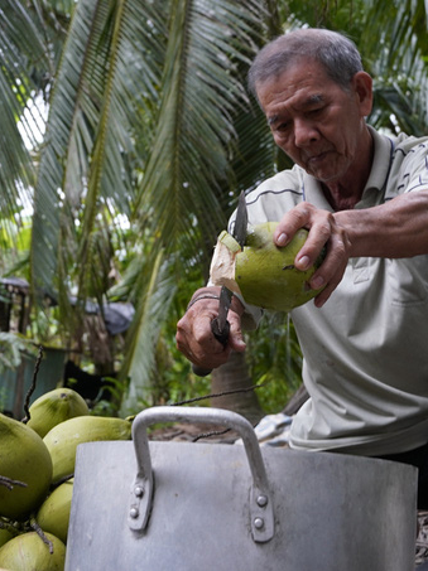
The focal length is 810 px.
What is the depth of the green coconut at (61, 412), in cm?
170.5
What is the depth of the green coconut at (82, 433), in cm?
155.5
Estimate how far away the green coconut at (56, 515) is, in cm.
141.6
